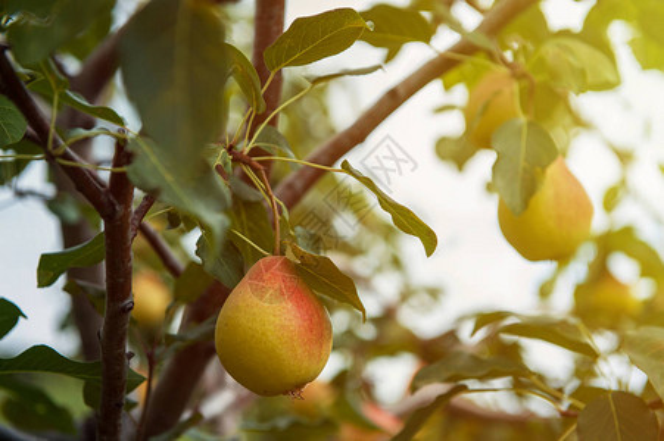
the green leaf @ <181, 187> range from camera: 507 millimeters
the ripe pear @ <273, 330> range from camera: 601 millimeters
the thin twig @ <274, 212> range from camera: 629 millimeters
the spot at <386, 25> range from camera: 803 millimeters
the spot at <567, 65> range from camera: 808 millimeters
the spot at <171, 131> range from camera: 451 millimeters
